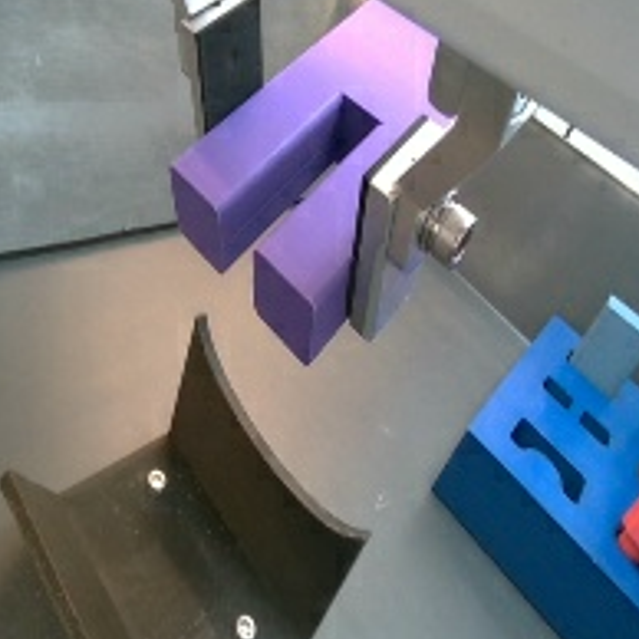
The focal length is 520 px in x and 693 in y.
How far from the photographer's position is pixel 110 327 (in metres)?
0.341

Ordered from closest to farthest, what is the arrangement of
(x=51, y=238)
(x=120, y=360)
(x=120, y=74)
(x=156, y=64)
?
(x=120, y=360), (x=51, y=238), (x=120, y=74), (x=156, y=64)

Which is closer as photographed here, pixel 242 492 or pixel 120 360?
pixel 242 492

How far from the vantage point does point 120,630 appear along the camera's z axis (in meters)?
0.218

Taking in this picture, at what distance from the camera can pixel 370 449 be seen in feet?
1.232

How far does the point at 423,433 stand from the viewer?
41.2 cm

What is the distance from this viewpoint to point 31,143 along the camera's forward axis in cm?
35.2

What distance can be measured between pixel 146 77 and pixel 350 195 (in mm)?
358

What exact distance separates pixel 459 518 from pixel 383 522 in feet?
0.205

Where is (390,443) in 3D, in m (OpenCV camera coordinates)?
(0.052, 0.069, 0.389)

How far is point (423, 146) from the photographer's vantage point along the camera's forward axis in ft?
0.371

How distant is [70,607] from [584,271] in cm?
53.7

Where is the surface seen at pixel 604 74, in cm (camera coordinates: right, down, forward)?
(3.4, -2.2, 6.5)

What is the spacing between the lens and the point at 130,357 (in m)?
0.333

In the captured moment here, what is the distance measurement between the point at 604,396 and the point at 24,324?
45.6 cm

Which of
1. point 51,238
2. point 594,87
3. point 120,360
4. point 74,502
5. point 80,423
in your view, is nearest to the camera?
point 594,87

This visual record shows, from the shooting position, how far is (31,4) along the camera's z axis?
36.0cm

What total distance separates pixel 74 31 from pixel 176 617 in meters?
0.336

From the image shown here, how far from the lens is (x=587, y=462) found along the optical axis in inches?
15.05

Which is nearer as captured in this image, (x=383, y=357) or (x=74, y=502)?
(x=74, y=502)

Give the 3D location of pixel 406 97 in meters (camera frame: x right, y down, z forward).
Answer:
(0.026, -0.050, 0.156)

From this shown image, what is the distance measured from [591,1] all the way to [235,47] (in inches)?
4.05

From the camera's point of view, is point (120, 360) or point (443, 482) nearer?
point (120, 360)
